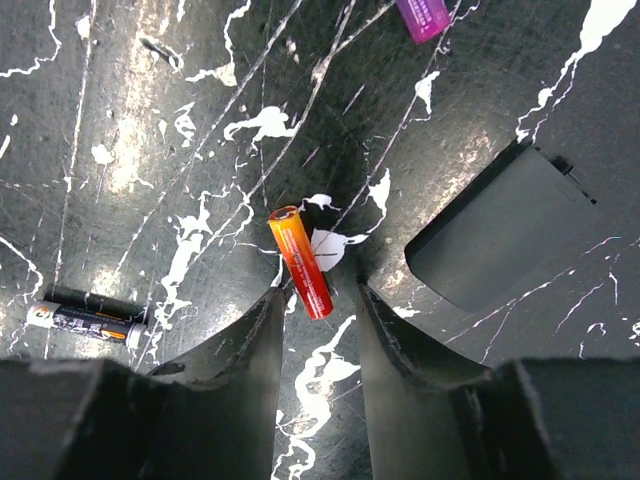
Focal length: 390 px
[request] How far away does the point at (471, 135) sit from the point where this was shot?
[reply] 0.120 m
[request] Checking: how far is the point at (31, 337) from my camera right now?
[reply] 0.166 m
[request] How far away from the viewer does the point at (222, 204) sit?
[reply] 0.133 m
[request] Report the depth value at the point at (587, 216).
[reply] 0.127 m
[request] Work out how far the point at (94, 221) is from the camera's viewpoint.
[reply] 0.137 m
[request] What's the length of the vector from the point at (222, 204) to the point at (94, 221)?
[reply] 0.047 m
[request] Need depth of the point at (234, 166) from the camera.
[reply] 0.126 m
